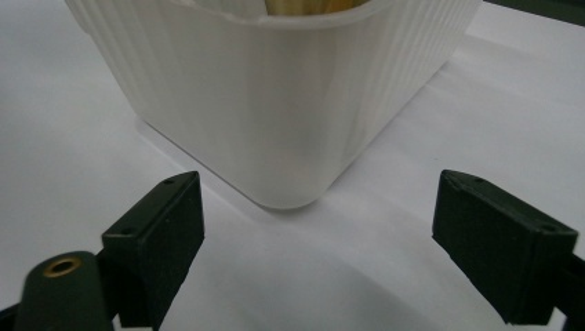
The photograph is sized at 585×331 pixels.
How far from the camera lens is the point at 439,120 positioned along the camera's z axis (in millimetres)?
194

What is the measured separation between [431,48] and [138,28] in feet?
0.476

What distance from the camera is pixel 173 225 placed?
2.79 inches

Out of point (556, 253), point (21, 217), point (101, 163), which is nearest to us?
point (556, 253)

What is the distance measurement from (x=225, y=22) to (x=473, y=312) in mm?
134

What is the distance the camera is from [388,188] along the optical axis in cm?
15.5

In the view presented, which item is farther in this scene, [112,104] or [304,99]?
[112,104]

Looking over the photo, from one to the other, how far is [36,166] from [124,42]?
0.091 m

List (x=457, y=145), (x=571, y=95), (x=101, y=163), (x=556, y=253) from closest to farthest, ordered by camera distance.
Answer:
(x=556, y=253)
(x=101, y=163)
(x=457, y=145)
(x=571, y=95)

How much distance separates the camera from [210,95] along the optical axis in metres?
0.099

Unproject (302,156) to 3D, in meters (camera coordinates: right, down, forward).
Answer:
(0.004, -0.003, 0.106)

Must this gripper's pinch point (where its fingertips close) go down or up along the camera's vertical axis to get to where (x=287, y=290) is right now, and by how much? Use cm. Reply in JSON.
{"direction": "down", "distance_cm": 4.3}

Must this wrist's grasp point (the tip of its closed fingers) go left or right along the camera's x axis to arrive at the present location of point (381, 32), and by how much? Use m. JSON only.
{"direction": "right", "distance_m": 0.018}

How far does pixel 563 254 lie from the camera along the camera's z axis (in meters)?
0.063

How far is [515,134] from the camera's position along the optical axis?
0.189 meters

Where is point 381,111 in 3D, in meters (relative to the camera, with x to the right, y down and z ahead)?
(0.045, -0.027, 0.150)

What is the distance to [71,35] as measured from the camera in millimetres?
246

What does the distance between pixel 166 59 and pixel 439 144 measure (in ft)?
0.507

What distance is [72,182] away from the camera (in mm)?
148

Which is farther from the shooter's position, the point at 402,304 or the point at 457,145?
the point at 457,145

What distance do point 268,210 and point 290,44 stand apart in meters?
0.090

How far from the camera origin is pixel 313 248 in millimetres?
131

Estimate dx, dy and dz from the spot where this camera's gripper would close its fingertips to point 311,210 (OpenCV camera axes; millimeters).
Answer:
(0, 15, 32)

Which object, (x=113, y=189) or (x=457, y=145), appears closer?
(x=113, y=189)

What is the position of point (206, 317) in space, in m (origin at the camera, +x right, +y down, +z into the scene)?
(-0.032, 0.057, 0.110)

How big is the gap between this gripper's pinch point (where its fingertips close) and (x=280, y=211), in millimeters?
37
